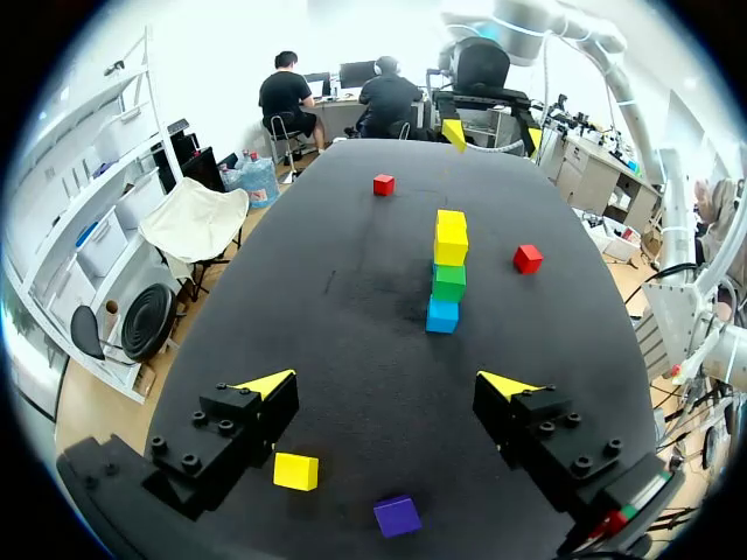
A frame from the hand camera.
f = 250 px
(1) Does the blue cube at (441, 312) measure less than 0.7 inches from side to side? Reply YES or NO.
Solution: NO
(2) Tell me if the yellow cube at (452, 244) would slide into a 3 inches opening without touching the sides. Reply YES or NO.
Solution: YES
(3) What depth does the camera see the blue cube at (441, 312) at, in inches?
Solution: about 10 inches
